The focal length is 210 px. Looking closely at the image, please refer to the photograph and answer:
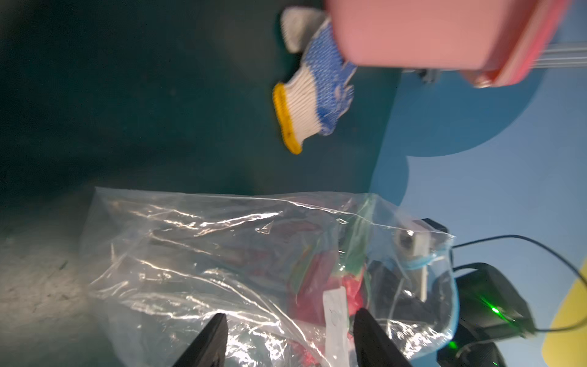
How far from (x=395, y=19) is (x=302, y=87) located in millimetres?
93

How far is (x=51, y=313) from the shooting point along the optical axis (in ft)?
0.35

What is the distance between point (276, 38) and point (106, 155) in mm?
158

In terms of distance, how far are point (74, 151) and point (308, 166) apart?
0.772ft

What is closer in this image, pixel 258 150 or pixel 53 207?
pixel 53 207

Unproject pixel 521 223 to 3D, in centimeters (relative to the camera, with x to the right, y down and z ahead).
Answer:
(59.1, 6.8, 52.4)

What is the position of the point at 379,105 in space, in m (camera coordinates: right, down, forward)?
(0.223, -0.207, 0.514)

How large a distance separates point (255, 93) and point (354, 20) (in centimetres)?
11.8

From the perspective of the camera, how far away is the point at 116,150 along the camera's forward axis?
11.2 centimetres

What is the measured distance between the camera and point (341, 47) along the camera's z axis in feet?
0.76

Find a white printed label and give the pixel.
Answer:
(335, 317)

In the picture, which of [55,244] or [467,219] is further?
[467,219]

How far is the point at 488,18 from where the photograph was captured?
0.484 feet

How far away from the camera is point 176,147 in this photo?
0.14 metres

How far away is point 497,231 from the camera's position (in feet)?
1.79

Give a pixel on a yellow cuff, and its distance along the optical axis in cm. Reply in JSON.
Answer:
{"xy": [286, 117], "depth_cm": 20.8}

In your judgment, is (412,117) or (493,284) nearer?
(493,284)

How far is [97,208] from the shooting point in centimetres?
11.1

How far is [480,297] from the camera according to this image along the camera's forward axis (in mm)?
257
